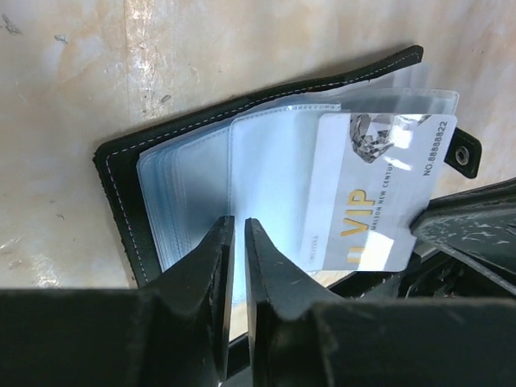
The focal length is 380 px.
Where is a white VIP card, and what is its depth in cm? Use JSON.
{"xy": [381, 151], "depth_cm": 15.4}
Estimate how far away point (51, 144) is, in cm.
10.9
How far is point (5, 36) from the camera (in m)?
0.09
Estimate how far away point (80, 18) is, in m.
0.10
